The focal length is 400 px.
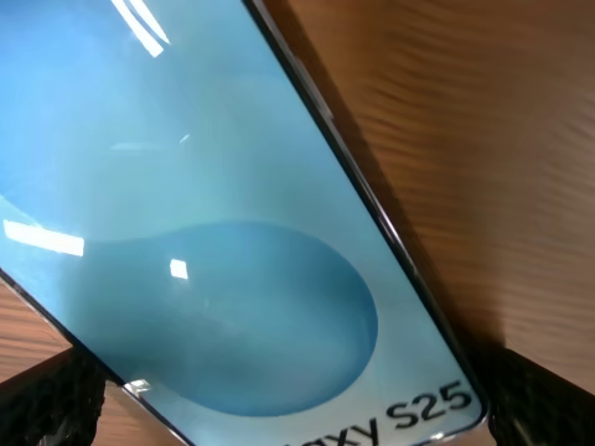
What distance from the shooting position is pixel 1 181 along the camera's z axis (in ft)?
0.248

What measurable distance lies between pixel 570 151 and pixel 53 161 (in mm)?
96

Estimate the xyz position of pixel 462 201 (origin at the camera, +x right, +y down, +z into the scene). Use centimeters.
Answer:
(3.2, -0.4, 7.8)

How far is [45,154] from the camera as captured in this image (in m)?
0.073

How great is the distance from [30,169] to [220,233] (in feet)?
0.121

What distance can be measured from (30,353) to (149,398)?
0.030m

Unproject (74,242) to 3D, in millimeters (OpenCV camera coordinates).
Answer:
(-45, 4, 80)

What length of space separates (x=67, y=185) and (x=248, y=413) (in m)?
0.067

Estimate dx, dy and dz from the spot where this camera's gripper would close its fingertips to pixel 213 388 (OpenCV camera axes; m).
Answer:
(-0.020, 0.006, 0.001)

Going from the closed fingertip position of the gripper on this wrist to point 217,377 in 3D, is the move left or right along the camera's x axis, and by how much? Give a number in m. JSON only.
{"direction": "left", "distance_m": 0.019}

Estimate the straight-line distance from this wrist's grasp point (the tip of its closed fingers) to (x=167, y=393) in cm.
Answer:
3.2

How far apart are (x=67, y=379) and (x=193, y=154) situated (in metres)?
0.053

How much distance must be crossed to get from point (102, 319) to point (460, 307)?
7.9 centimetres

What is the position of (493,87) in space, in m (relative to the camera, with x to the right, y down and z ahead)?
(0.034, -0.024, 0.069)

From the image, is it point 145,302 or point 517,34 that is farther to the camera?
point 145,302

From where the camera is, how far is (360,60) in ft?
0.222

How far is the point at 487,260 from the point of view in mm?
84

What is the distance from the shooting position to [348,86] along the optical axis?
69 millimetres

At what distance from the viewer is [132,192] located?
7.6 centimetres

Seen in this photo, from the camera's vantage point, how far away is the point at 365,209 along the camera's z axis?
79 millimetres

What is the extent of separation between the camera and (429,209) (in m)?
0.079

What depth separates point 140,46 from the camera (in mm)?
66
